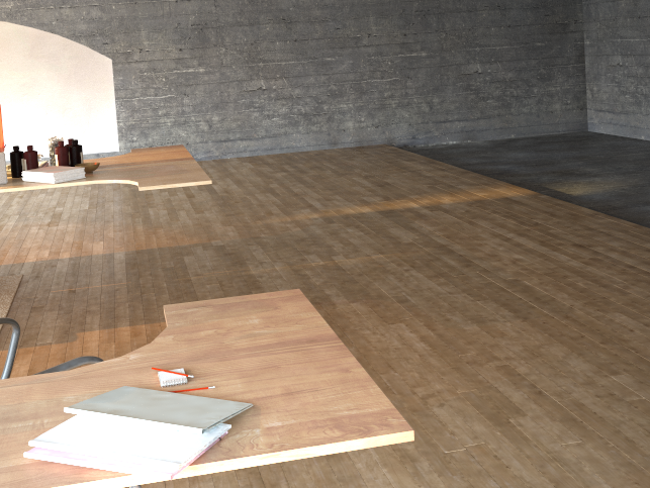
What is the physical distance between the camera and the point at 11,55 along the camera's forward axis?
10.9m

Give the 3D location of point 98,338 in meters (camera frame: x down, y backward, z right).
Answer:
(0.47, -4.59, -1.14)

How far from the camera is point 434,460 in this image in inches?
124

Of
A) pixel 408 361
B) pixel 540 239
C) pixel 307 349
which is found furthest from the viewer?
pixel 540 239

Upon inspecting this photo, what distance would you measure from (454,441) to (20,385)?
69.6 inches

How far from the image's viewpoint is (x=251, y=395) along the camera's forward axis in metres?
1.80

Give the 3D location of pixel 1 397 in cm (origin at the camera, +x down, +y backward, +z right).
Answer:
(31, -187, -66)

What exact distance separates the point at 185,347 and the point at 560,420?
1.77 metres

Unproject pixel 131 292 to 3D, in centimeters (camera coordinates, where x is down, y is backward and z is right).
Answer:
(29, -541, -116)

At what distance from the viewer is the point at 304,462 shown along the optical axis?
3175mm

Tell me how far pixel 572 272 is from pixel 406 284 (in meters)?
0.96

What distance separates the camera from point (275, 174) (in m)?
9.83

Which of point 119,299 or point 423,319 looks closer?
point 423,319

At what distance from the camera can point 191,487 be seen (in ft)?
10.00

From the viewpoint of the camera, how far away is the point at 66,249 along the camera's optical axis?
671cm

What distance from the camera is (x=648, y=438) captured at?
10.5ft

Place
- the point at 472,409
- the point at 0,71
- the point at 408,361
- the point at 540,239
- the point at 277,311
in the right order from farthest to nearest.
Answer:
the point at 0,71 > the point at 540,239 > the point at 408,361 > the point at 472,409 > the point at 277,311

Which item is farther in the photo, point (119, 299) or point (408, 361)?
point (119, 299)

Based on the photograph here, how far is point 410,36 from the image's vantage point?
11.7m

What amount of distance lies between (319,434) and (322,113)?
10.3 metres

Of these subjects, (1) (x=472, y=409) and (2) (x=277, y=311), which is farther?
(1) (x=472, y=409)

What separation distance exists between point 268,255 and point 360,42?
6157mm

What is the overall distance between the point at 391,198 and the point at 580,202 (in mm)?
1597
